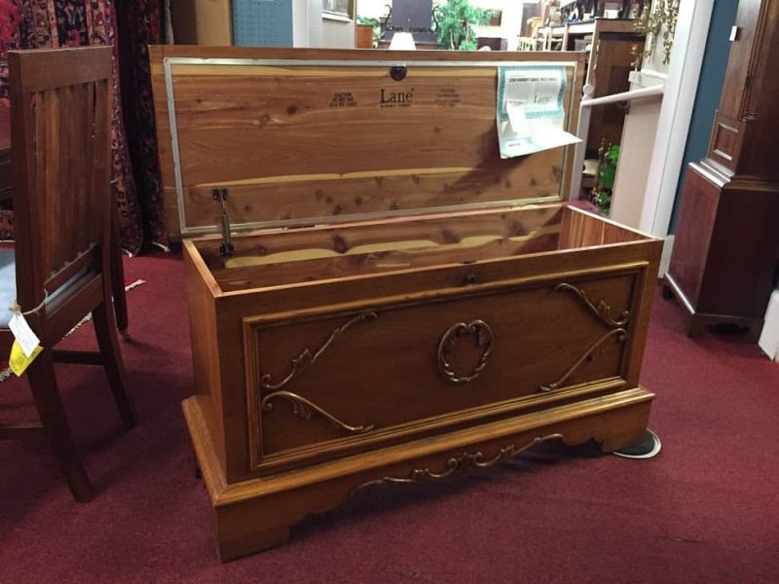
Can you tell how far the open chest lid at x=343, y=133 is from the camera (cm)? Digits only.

233.4

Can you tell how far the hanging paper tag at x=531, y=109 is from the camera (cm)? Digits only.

251.4

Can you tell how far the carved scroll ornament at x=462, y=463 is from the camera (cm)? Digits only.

227.2

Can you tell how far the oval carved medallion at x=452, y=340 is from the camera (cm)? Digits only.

215.3

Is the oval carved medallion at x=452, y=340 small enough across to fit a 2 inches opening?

nope

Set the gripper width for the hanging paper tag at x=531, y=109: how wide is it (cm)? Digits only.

23.7

